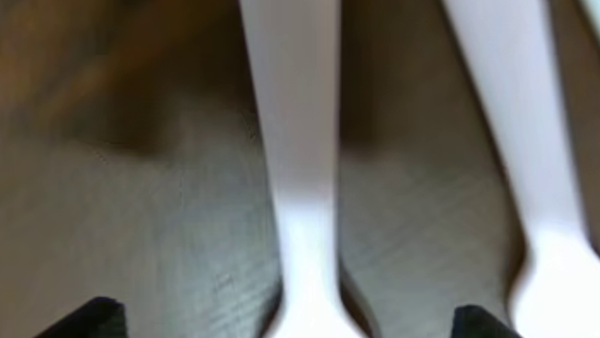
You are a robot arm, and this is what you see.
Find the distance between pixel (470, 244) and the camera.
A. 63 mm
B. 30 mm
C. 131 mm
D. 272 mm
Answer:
C
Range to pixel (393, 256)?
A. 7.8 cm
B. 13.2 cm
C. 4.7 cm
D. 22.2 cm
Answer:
B
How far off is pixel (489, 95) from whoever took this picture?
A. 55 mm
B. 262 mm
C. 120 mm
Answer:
C
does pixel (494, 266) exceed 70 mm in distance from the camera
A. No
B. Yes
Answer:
B
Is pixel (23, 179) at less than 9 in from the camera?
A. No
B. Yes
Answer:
B
